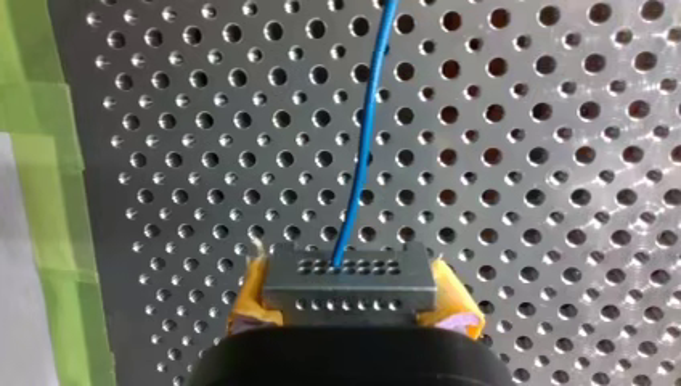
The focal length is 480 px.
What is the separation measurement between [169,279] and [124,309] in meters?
0.039

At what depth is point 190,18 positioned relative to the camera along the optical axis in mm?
228

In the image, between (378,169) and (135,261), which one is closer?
(378,169)

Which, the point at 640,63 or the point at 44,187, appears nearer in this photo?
the point at 640,63

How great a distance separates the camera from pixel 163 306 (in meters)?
0.285

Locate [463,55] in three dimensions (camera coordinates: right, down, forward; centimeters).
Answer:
(5.3, -6.7, 21.5)

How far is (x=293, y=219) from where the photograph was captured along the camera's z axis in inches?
9.97

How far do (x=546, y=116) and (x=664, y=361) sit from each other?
5.55 inches

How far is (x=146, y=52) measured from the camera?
0.237 metres

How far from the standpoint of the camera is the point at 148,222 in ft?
0.879

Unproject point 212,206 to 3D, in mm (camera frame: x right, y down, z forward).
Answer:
(-69, 0, 258)

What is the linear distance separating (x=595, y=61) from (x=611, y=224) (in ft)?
0.247

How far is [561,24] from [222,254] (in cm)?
19.9

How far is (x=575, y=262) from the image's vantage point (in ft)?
0.777

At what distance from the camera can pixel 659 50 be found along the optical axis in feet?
0.664

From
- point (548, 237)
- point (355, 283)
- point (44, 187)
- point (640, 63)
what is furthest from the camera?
point (44, 187)

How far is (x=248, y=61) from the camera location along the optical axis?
230 millimetres

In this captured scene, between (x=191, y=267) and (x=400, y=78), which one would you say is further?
(x=191, y=267)

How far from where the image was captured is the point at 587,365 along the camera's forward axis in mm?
256

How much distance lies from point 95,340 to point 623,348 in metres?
0.302

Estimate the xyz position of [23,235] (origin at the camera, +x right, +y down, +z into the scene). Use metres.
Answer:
(-0.188, 0.017, 0.286)

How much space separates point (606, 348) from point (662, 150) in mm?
106

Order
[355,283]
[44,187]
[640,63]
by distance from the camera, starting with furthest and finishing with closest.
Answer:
[44,187]
[640,63]
[355,283]
